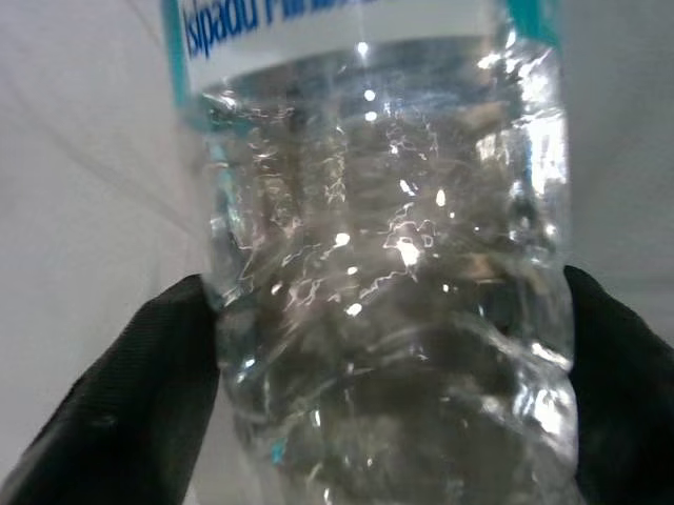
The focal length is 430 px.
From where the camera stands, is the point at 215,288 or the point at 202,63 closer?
The point at 202,63
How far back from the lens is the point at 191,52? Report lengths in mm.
Approx. 64 mm
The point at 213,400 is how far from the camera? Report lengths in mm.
Approx. 84 mm
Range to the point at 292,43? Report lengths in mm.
Approx. 66 mm
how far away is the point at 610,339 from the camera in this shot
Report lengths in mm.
Approx. 68 mm
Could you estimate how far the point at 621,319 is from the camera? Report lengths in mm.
Approx. 70 mm
